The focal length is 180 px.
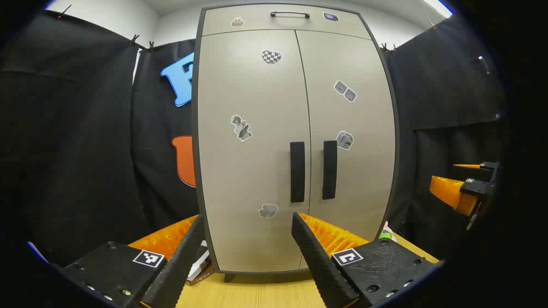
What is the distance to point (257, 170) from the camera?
1.221 feet

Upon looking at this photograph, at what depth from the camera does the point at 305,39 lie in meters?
0.35

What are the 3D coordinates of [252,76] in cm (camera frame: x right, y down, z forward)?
(-4.4, -19.6, 34.8)

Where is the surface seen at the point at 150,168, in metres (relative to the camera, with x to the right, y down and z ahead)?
(-0.646, 0.104, 0.750)

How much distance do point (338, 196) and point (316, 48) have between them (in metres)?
0.42

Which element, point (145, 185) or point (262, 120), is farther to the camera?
point (145, 185)

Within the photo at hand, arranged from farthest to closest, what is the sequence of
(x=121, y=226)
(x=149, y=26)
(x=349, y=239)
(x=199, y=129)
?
1. (x=149, y=26)
2. (x=121, y=226)
3. (x=199, y=129)
4. (x=349, y=239)

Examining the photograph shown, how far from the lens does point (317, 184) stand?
386 mm

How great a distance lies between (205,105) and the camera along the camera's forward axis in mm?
341

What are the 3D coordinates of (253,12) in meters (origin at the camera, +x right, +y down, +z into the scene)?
(-0.038, -0.447, 0.330)

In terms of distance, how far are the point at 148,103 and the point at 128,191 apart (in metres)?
0.55

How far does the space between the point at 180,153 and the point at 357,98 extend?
32.46 inches

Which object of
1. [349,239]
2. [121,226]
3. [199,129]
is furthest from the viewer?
[121,226]

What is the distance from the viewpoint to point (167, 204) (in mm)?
796

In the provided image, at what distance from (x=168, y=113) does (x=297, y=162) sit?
31.17 inches

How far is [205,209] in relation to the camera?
1.235 ft

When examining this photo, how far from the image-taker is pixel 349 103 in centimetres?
38.3

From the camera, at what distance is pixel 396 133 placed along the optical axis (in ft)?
1.23

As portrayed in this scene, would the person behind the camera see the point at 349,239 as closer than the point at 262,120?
Yes

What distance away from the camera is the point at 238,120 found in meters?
0.35

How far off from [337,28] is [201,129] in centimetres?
49.3

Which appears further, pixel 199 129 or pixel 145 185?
pixel 145 185

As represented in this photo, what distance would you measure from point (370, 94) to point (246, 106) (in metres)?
0.32
